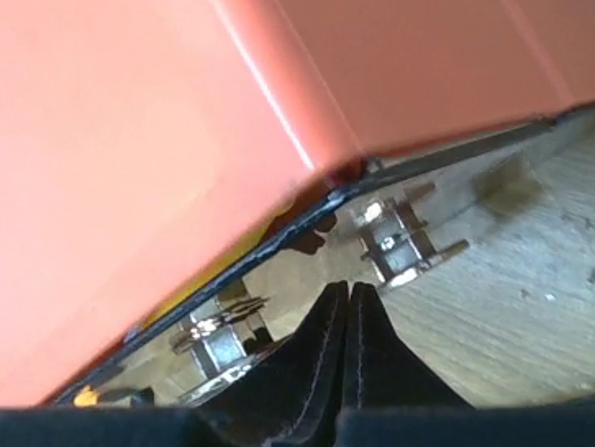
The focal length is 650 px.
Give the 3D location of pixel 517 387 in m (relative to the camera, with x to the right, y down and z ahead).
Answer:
(0.081, 0.061, 0.231)

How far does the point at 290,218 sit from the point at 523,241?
0.506 feet

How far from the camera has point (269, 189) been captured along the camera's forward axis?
7.9cm

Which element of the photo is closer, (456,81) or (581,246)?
(456,81)

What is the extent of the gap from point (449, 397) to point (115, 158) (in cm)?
6.2

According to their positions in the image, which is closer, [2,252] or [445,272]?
[2,252]

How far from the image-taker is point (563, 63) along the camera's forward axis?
0.435ft

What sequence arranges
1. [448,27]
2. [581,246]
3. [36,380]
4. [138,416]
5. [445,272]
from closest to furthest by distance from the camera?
[138,416] < [448,27] < [36,380] < [581,246] < [445,272]

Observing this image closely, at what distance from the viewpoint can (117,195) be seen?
10.6 cm

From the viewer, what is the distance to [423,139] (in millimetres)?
85

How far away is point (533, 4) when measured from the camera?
0.14 metres

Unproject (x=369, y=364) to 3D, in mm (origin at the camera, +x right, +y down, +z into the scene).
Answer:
(11, 21, 95)

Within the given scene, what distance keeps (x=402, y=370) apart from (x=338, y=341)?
0.68 inches

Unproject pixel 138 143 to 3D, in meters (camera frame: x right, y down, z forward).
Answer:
(-0.023, -0.012, 0.098)

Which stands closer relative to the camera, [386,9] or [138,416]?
[138,416]

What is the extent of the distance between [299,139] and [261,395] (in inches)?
1.35

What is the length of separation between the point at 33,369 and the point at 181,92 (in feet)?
0.27

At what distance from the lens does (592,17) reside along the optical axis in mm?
166

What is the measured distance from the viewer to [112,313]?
0.11 meters

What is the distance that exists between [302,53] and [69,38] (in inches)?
1.88

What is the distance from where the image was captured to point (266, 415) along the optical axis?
77 mm

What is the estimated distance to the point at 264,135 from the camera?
0.256 ft

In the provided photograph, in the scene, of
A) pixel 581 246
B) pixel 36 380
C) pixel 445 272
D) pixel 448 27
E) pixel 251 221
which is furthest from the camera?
pixel 445 272
